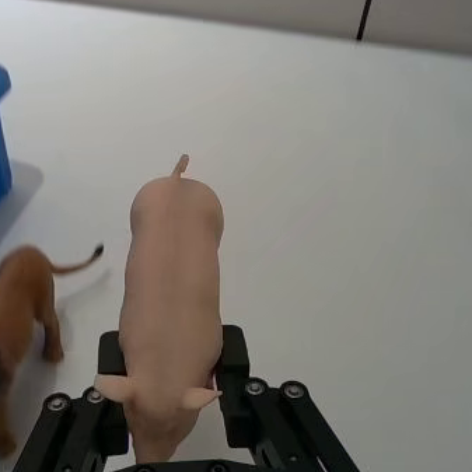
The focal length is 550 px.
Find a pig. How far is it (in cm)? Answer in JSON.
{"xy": [172, 269], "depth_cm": 16.1}
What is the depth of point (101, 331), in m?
0.252
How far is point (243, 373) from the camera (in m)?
0.158
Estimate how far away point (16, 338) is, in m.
0.201
